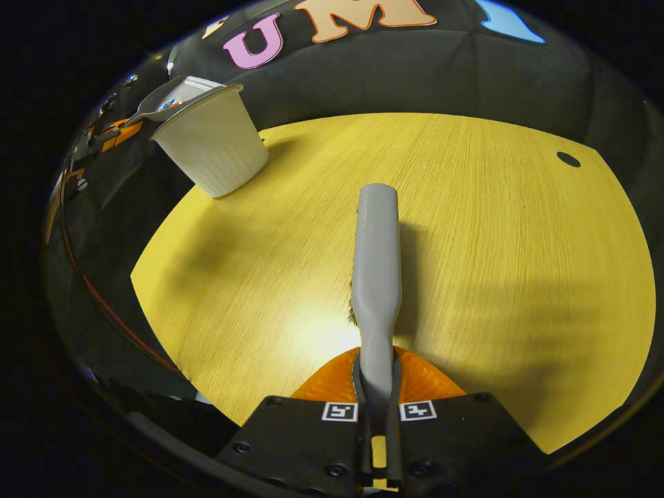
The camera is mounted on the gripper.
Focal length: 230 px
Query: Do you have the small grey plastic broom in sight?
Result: Yes.
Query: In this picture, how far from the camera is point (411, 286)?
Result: 6.1 inches.
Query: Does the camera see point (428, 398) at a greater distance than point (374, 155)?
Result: No.
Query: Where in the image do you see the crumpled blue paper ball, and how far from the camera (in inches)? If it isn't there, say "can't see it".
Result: can't see it
